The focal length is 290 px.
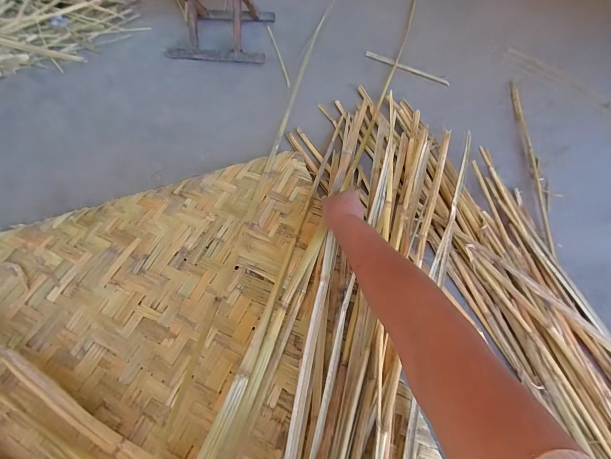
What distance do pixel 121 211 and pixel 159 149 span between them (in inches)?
7.42

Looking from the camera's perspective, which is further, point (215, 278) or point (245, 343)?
point (215, 278)

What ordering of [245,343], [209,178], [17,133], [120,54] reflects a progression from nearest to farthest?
[245,343], [209,178], [17,133], [120,54]

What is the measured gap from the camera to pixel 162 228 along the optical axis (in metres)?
0.599

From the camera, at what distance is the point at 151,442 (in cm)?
44.3

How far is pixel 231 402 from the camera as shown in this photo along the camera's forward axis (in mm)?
440

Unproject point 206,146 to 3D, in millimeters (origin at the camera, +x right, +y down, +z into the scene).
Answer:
(-245, -205, 725)

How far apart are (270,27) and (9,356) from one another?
1.042m

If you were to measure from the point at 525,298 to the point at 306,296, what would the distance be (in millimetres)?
383

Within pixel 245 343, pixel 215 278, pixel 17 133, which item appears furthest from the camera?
pixel 17 133

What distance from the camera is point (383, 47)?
87.0 centimetres

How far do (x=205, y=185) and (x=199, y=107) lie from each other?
0.275 metres

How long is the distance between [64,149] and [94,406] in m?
0.595

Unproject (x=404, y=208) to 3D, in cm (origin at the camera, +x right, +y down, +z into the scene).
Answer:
(19.4, -4.0, 57.6)

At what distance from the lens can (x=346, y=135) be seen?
0.716 m

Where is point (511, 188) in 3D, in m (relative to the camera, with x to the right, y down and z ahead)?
(0.451, -0.089, 0.645)

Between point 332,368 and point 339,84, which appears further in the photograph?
point 339,84

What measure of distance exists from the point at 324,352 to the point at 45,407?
1.460 feet

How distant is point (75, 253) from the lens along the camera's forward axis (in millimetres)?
574

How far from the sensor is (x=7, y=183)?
685 mm

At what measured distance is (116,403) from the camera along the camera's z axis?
1.541 ft

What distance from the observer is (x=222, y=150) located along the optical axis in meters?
0.718

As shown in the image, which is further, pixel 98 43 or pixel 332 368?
pixel 98 43
